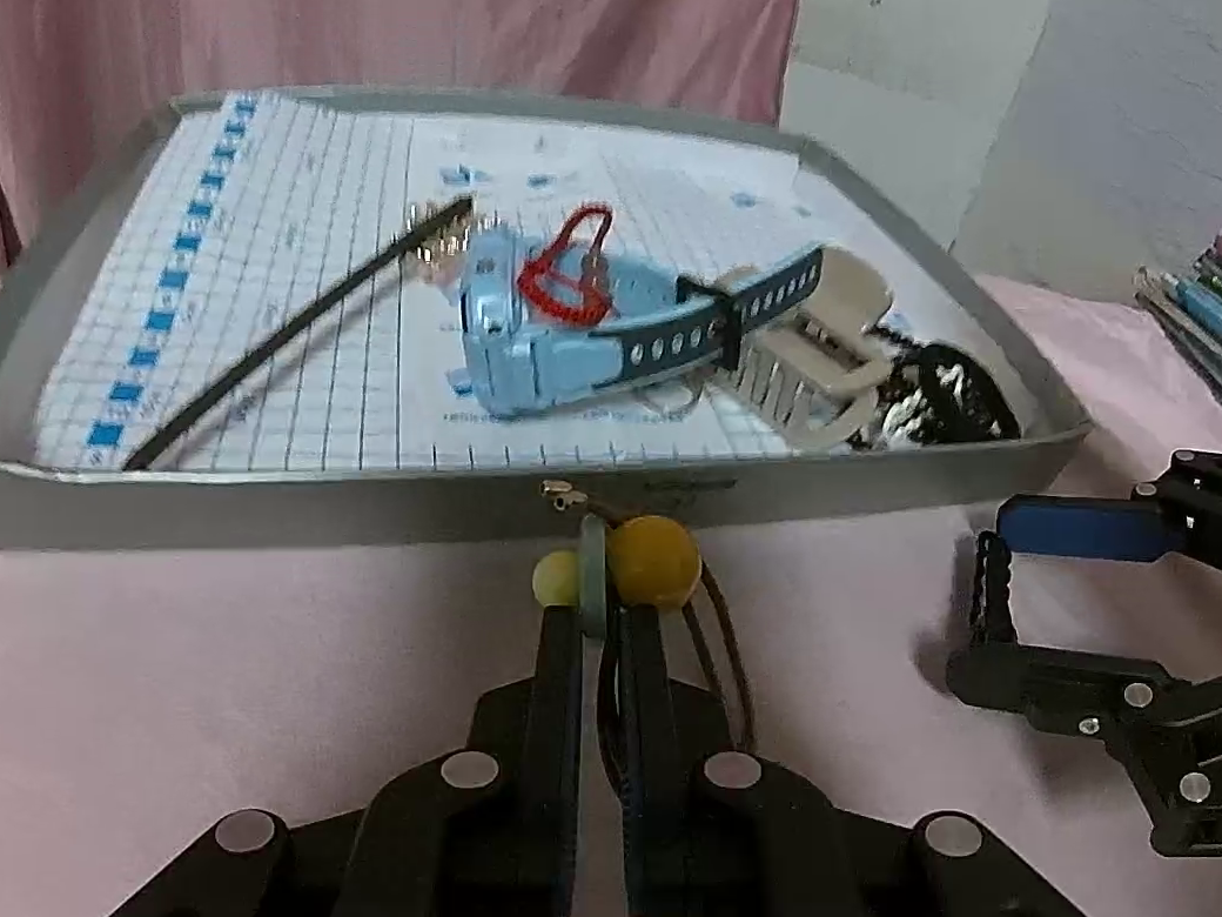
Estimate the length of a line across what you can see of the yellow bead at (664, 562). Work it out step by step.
True span ~ 1.6 cm
Edge pixels: (608, 562), (700, 562)
Span in the image = 700 - 608 = 92 px
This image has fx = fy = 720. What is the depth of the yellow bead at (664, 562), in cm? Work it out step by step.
Depth = focal length * true span / span in the image = 720 * 1.6 / 92 = 12.5 cm
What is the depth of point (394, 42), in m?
0.627
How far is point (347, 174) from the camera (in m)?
0.281
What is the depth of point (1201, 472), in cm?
16.3
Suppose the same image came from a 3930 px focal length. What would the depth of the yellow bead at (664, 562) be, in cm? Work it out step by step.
Depth = focal length * true span / span in the image = 3930 * 1.6 / 92 = 68.3 cm
